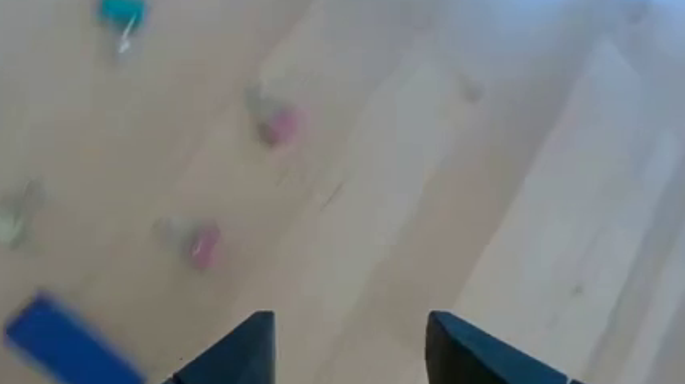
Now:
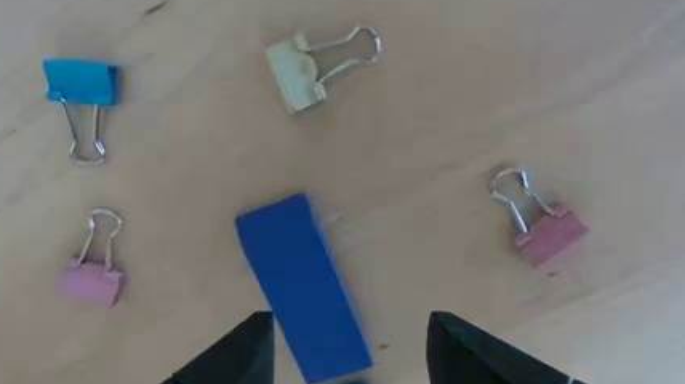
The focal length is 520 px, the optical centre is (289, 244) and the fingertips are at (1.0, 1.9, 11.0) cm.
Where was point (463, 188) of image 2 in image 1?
[142, 241]
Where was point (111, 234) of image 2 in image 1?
out of view
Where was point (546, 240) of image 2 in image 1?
[207, 248]
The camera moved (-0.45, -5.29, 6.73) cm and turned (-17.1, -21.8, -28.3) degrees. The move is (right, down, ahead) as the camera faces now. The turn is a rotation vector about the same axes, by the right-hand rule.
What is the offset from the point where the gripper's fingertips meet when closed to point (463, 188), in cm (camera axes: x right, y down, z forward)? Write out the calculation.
Same point in image 1: (142, 241)
Lens distortion: small
Corrected for the turn = (142, 241) rotated by (17.1, 21.8, 28.3) degrees = (394, 64)
Shift in y = 64 − 188 = -124 px
Pixels from centre = 64 − 244 = -180 px
Depth = (focal length × move down − pixels from centre × move ahead) / shift = (520 × (-5.29) − (-180) × 6.73) / (-124) = (-2750.8 − (-1211.4)) / (-124) = -1539.4 / (-124) = 12.4 cm
Right of the camera = (x − centre x) × depth / focal length = (463 − 289) × 12.4 / 520 = 4.1 cm
Down from the camera = (y − centre y) × depth / focal length = (188 − 244) × 12.4 / 520 = -1.3 cm
From the fingertips = (right, down, depth) − fingertips = (4.1, -1.3, 12.4) − (1.0, 1.9, 11.0) = (3.1, -3.2, 1.4) cm
Between the fingers? no
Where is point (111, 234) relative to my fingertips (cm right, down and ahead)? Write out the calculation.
Same point in image 1: out of view, so can't triangulate
Depth ≈ 13.4 cm
Right of the camera = (x − centre x) × depth / focal length = (111 − 289) × 13.4 / 520 = -4.6 cm
Down from the camera = (y − centre y) × depth / focal length = (234 − 244) × 13.4 / 520 = -0.3 cm
From the fingertips = (right, down, depth) − fingertips = (-4.6, -0.3, 13.4) − (1.0, 1.9, 11.0) = (-5.6, -2.2, 2.4) cm
Between the fingers? no
